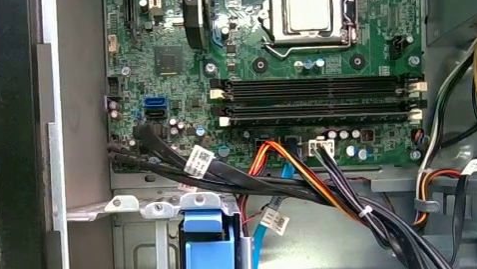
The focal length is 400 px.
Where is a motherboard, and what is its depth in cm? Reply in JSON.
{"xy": [240, 48], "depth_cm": 30.4}
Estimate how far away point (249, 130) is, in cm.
30.3
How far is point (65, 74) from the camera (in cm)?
22.2
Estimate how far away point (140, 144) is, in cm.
30.0
